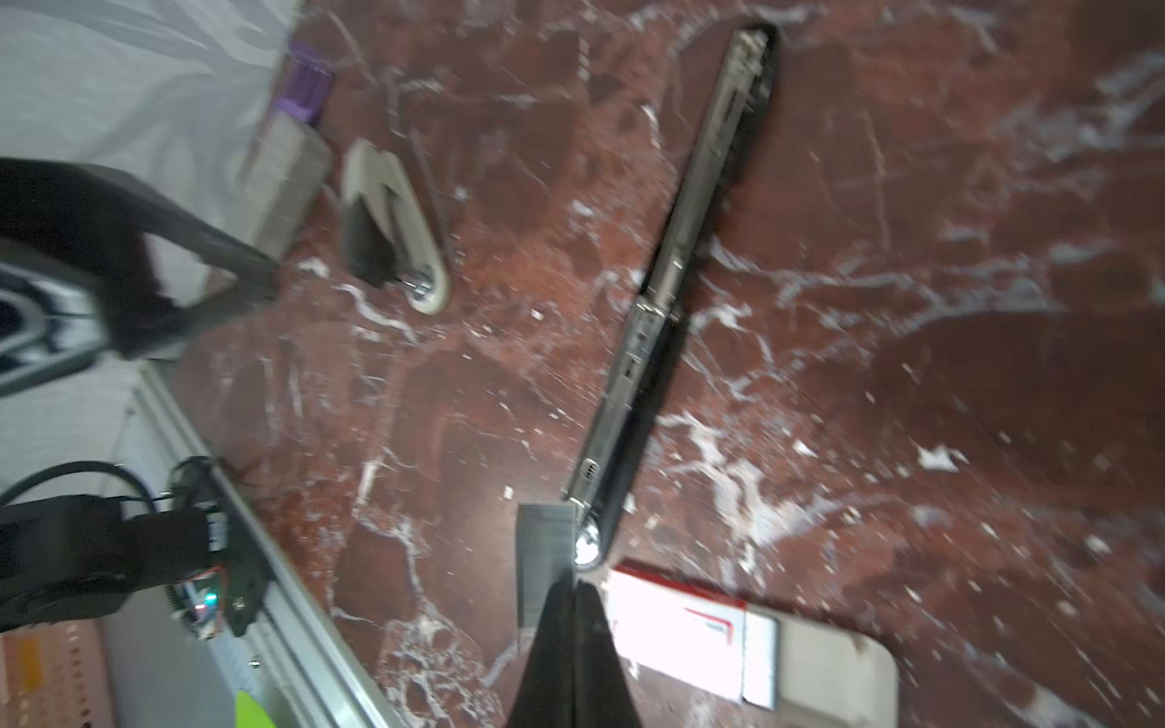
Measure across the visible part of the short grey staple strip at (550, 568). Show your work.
Actual span ≈ 1.2 cm
Edge pixels: (515, 567), (570, 570)
Span in pixels = √((570 - 515)² + (570 - 567)²) = 55 px
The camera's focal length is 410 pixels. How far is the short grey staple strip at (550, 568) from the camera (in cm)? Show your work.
Depth = focal length · actual span / span in pixels = 410 · 1.2 / 55 = 8.9 cm
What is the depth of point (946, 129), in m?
0.187
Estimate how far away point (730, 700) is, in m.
0.201
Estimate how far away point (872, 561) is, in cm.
18.2
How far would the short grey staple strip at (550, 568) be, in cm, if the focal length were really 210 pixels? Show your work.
Depth = focal length · actual span / span in pixels = 210 · 1.2 / 55 = 4.6 cm
